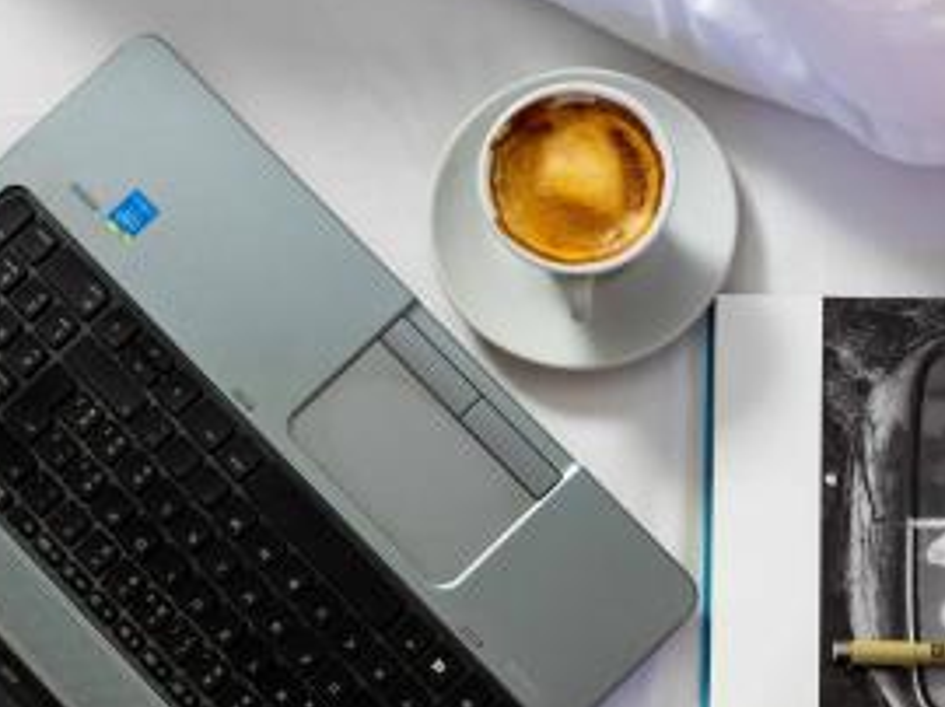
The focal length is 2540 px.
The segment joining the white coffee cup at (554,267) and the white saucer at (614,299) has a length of 0.066 m.
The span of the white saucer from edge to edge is 0.141 m.
